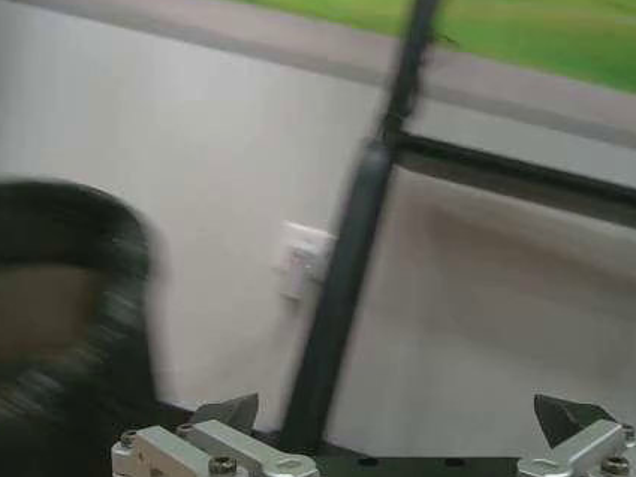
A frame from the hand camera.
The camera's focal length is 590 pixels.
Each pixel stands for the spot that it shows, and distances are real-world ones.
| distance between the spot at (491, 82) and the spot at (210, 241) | 549 millimeters |
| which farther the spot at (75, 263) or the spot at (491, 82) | The spot at (491, 82) |
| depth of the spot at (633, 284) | 923 millimeters |
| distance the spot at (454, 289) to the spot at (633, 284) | 295 millimeters |
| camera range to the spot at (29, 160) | 1106 millimeters |
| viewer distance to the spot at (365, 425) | 1004 millimeters |
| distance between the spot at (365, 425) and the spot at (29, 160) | 765 millimeters |
